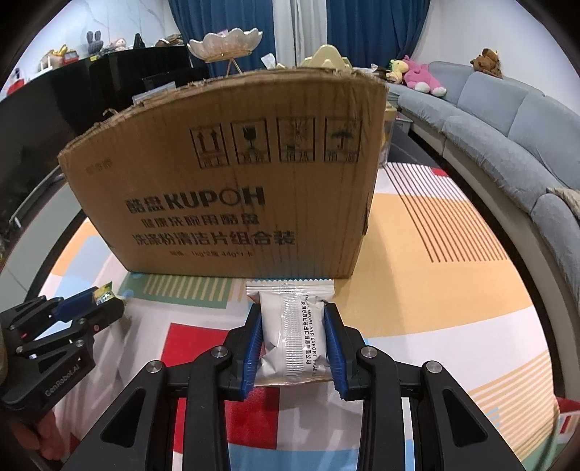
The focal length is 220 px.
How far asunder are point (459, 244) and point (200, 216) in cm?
26.4

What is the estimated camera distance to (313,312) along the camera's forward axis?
0.343ft

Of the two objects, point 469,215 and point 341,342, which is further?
point 469,215

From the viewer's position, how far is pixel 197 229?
144mm

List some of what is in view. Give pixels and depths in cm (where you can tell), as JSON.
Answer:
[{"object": "white snack packet", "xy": [293, 326], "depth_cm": 9.5}, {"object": "grey sofa", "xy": [507, 120]}]

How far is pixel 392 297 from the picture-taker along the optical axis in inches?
6.76

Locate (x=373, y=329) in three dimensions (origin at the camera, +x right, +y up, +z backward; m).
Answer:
(0.061, -0.061, -0.154)

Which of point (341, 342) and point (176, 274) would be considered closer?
point (341, 342)

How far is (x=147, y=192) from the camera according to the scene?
0.394ft

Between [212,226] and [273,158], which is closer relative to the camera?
[273,158]

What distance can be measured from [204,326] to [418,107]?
1.597 meters

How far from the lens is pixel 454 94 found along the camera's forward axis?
1206mm

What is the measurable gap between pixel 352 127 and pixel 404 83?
2527 mm

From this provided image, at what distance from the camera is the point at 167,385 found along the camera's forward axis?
0.058m

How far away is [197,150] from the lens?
0.101 m

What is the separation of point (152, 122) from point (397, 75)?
99.25 inches

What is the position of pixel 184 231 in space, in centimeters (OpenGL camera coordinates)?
(-7.7, 1.3, -14.6)

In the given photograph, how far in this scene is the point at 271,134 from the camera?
0.314 ft
